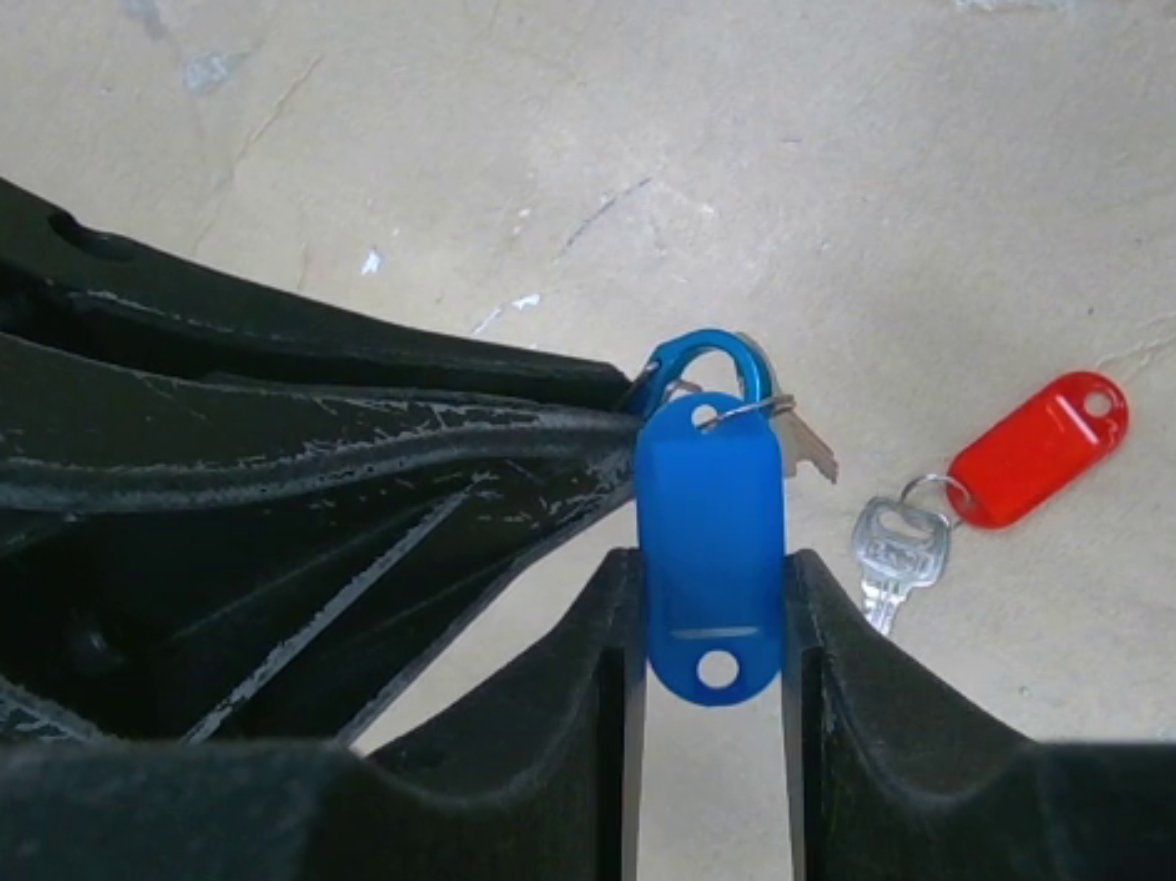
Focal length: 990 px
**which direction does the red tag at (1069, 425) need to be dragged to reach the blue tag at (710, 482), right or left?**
Left

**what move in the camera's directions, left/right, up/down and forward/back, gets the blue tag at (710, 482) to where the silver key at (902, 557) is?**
4.9 centimeters right / 2.2 centimeters down / 11.1 centimeters forward

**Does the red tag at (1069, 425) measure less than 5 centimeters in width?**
Yes

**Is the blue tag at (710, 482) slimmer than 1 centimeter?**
No

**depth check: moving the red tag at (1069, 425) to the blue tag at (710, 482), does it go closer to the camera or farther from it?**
Closer

